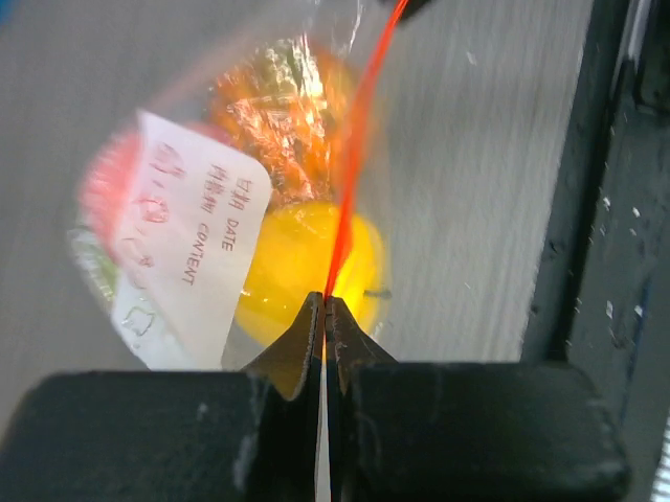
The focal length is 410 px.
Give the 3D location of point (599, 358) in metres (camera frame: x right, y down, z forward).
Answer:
(0.226, 0.090, 0.350)

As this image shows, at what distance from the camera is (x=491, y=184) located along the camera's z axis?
0.345 metres

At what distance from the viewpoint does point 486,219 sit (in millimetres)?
344

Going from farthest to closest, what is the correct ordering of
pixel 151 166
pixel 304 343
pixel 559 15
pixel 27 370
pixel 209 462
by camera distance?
pixel 559 15
pixel 27 370
pixel 151 166
pixel 304 343
pixel 209 462

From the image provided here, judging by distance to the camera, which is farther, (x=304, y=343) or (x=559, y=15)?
(x=559, y=15)

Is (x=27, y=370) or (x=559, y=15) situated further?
(x=559, y=15)

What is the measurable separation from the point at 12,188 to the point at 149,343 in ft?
0.812

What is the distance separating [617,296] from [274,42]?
360 millimetres

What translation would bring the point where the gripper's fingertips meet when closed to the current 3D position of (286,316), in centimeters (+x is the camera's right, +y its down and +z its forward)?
(-2.0, 1.1, 4.4)

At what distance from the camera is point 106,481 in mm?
29

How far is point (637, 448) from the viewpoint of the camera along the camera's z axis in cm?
35.0

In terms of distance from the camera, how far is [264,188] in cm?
15.3

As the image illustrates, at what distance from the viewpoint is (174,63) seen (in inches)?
12.73

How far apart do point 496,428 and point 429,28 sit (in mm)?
376

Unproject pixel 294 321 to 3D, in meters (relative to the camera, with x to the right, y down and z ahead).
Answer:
(-0.011, 0.019, 0.114)

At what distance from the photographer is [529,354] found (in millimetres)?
358

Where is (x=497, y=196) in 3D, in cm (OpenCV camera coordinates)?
(13.6, -4.8, 34.5)

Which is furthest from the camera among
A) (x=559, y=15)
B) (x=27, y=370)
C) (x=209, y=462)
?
(x=559, y=15)

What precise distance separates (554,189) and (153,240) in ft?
1.122

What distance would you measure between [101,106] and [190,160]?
0.227 metres

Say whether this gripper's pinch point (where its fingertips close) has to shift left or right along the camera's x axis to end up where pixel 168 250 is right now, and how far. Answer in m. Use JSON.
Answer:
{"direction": "left", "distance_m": 0.059}

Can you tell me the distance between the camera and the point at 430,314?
339 mm

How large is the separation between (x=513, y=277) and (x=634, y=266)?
11.1 cm

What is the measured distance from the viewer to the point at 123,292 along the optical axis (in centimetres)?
15.8

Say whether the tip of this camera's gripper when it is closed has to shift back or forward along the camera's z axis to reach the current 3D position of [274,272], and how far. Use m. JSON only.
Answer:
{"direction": "forward", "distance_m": 0.046}

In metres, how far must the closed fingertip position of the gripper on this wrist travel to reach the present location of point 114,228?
0.084

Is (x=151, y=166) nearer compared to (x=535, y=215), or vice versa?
(x=151, y=166)
